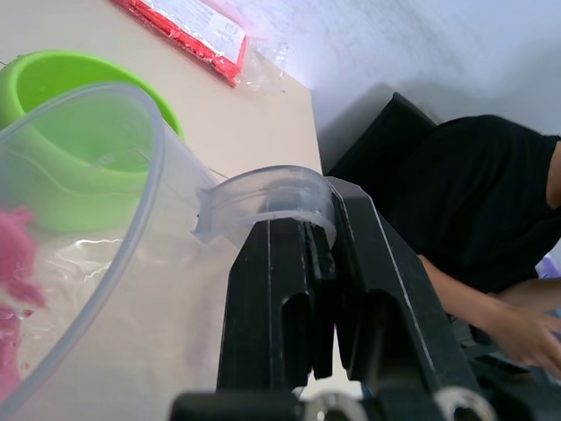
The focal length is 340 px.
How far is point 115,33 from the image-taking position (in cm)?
43.7

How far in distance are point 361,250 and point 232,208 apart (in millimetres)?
32

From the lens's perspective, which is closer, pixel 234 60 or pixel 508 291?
pixel 234 60

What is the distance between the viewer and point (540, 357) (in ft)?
1.99

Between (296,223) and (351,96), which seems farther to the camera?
(351,96)

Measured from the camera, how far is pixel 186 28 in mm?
515

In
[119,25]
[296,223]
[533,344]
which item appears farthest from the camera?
[533,344]

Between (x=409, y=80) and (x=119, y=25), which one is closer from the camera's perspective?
(x=119, y=25)

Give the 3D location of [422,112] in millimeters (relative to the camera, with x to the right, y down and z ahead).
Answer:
(349, -235, 836)

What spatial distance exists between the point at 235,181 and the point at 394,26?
0.77 m

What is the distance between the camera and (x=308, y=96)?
32.12 inches

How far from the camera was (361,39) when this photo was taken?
725 mm

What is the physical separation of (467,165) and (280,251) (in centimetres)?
78.5

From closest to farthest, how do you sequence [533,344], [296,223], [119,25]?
[296,223], [119,25], [533,344]

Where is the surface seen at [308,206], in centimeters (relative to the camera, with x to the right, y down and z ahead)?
(0.6, 0.0, 7.3)

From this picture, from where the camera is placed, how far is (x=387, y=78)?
79.6cm

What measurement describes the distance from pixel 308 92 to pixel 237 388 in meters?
0.83

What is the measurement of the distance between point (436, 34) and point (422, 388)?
0.84 meters

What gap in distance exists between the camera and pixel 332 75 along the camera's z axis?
2.554 feet

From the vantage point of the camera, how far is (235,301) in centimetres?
6.1

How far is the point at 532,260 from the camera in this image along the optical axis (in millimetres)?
794

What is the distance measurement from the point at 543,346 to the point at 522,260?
247 mm

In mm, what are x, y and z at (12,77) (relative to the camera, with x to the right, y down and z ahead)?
(-144, -70, 181)
